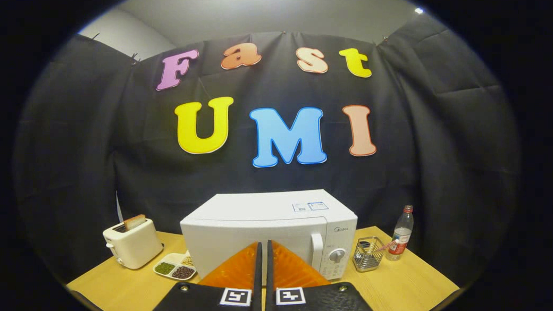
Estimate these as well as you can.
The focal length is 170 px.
### Can you tell how far the cream toaster at [133, 242] is from the camera?
A. 51.4 centimetres
B. 33.7 centimetres
C. 78.3 centimetres
B

### I need to know which of the point at [415, 164] and the white microwave at [268, 230] is farther from the camera.
A. the point at [415, 164]
B. the white microwave at [268, 230]
A

### Determine whether the point at [391, 134] or the point at [324, 203] is closer to the camera.
A. the point at [324, 203]
B. the point at [391, 134]
A

### So how far away from us is the point at [182, 88] in this picture?
A. 51.1 centimetres
B. 179.1 centimetres
C. 117.9 centimetres
D. 77.6 centimetres
D

### Q: distance between the point at [182, 88] and the white microwave at [268, 230]?
A. 40.9 centimetres
B. 89.8 centimetres
C. 432.4 centimetres
D. 197.1 centimetres
B

### Length of the straight line joining the cream toaster at [133, 242] and the point at [324, 203]?
A. 118.9 centimetres
B. 59.9 centimetres
C. 84.4 centimetres
B

### What distance is the point at [212, 209] from the camera at?
A. 22.2 centimetres
B. 39.9 centimetres
B

